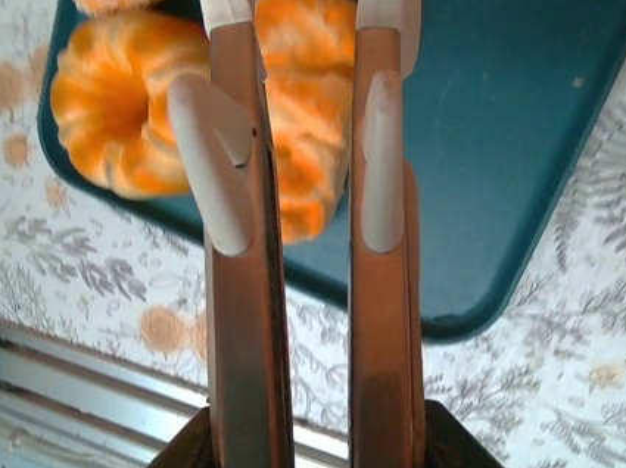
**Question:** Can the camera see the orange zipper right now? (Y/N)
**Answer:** N

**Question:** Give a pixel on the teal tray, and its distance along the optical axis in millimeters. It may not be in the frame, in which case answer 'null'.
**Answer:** x=542, y=102, 244 mm

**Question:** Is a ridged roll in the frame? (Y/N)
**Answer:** Y

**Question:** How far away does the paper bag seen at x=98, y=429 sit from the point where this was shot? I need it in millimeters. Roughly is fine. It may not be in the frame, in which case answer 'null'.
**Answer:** null

